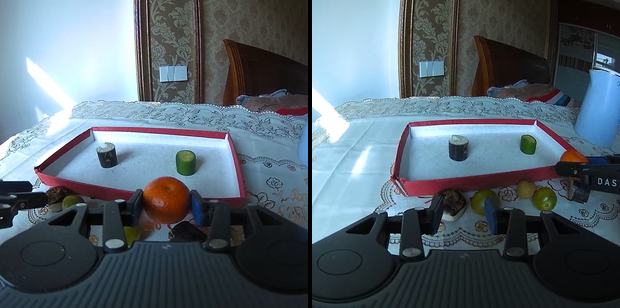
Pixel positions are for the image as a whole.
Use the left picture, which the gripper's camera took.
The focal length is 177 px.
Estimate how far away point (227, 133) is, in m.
0.34
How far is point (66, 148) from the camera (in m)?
0.32
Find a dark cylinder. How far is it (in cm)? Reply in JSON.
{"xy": [106, 158], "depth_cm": 29.3}
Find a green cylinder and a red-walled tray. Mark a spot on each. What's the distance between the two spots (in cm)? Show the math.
Green cylinder: at (186, 163), depth ~ 26.4 cm
Red-walled tray: at (116, 193), depth ~ 20.8 cm
Difference across the image ~ 9.7 cm
Depth difference = 26.4 - 20.8 = 5.6 cm
Total distance = sqrt(difference across the image**2 + depth difference**2) = sqrt(9.7**2 + 5.6**2) = 11.2 cm
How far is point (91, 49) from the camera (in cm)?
76.2
